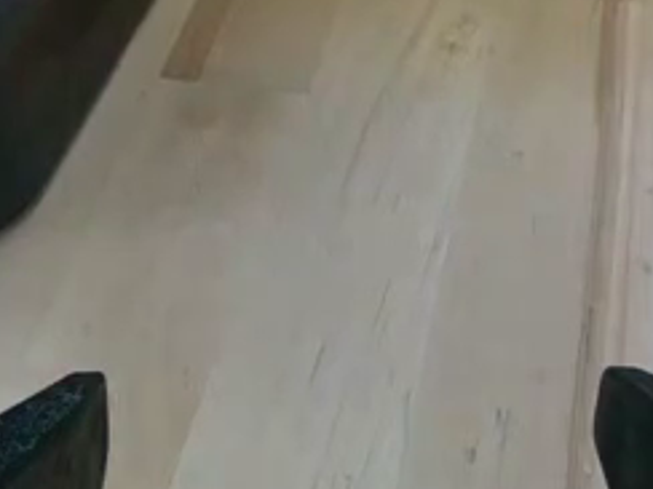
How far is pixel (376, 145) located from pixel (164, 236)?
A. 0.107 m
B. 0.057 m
B. 0.057 m

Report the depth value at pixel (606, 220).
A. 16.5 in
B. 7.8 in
B. 7.8 in

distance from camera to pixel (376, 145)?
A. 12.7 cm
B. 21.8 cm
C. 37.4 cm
B. 21.8 cm

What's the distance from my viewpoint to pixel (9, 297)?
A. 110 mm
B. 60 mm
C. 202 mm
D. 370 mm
C. 202 mm

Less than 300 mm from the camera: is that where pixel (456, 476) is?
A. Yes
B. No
A. Yes

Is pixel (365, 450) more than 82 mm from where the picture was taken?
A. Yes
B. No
A. Yes

